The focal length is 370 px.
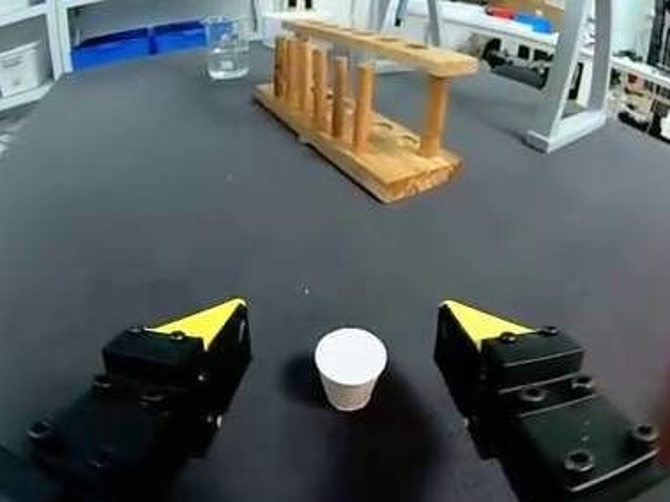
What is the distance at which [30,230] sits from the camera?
7.18 inches

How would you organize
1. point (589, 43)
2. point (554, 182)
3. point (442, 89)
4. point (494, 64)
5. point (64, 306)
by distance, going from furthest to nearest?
point (494, 64)
point (589, 43)
point (554, 182)
point (442, 89)
point (64, 306)

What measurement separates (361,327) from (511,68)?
5.526 feet

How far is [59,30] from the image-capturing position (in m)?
1.163

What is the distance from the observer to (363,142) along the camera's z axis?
24.0 centimetres

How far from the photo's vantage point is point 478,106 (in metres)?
0.373

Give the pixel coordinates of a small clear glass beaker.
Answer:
(228, 50)

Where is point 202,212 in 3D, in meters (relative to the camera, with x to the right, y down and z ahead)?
(-0.078, -0.020, 0.210)

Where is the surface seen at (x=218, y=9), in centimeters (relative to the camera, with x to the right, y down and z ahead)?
(-77.0, -149.1, 192.2)

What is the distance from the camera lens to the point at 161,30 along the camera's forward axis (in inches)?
69.52

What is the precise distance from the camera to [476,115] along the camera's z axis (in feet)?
1.146

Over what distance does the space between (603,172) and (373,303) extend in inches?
9.72

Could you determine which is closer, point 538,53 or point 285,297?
point 285,297

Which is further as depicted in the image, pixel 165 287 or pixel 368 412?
pixel 165 287

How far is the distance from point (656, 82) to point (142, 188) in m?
1.823

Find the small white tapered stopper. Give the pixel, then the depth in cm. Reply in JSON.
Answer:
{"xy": [350, 365], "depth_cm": 10.8}

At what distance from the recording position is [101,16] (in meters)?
1.588

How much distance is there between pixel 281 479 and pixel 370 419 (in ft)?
0.120

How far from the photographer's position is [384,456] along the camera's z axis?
0.355ft
